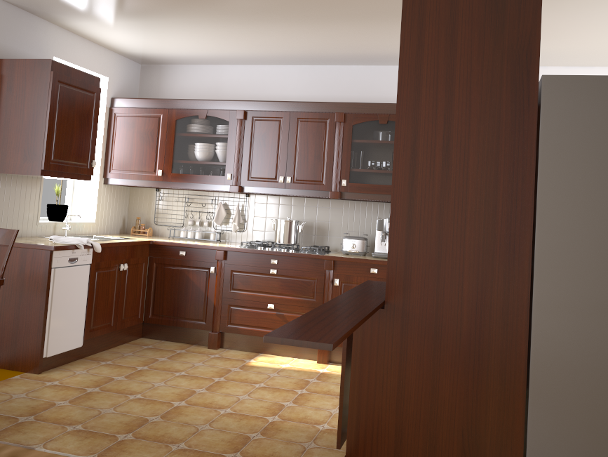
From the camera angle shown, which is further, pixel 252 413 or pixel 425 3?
pixel 252 413

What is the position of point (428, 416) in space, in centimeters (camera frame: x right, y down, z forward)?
(50, 75, 256)

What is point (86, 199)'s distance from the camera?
547cm

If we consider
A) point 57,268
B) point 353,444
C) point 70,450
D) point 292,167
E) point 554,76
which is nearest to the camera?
point 554,76

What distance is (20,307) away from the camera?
4.10 m

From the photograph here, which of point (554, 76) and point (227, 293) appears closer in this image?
point (554, 76)

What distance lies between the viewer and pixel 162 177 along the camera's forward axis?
17.5ft

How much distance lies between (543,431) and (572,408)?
0.14 metres

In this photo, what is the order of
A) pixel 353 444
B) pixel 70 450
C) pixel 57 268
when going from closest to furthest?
pixel 353 444
pixel 70 450
pixel 57 268

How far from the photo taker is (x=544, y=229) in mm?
2428

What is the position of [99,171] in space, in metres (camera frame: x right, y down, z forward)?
(-1.79, -0.50, 5.43)

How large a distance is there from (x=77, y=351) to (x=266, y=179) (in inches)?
74.4

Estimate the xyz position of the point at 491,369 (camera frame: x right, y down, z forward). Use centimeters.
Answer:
(74, 55, 249)

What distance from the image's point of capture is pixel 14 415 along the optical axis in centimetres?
332

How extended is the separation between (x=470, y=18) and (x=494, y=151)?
562 mm

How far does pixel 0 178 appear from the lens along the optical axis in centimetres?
434

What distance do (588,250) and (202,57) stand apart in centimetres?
400

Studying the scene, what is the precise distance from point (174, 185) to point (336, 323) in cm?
360

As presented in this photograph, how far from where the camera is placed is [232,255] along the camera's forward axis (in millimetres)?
5041

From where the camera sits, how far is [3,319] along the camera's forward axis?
4131 mm

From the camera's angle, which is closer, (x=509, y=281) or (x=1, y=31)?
(x=509, y=281)

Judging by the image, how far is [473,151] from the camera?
2.49 m

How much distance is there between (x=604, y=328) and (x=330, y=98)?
350 centimetres
